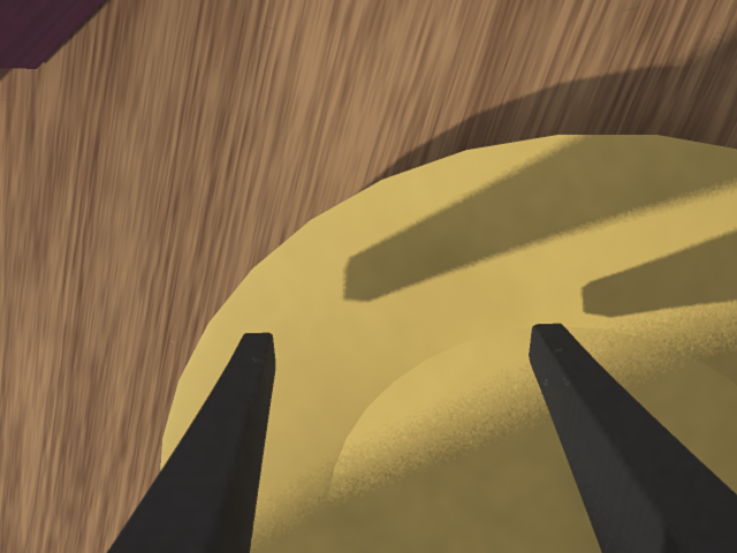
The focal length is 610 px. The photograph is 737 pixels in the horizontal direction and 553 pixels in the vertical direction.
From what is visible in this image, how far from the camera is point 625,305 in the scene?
0.149 meters

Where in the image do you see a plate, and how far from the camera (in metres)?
(454, 310), 0.154 metres

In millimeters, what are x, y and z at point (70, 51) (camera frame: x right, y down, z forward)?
(-76, -58, 155)

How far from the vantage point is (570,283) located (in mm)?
148

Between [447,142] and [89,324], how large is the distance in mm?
116

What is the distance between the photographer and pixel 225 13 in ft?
0.483

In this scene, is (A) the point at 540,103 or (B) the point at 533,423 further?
(B) the point at 533,423

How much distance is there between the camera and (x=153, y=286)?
0.566ft

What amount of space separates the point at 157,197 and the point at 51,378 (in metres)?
0.071

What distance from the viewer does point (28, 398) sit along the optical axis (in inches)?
7.51

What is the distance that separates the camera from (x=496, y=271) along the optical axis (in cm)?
14.7

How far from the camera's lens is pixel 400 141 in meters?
0.151

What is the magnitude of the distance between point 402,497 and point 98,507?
103 mm

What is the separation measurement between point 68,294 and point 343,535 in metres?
0.109

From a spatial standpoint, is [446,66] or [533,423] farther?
[533,423]

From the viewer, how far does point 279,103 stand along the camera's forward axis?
5.99 inches

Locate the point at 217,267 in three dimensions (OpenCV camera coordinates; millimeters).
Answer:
(-42, -2, 168)
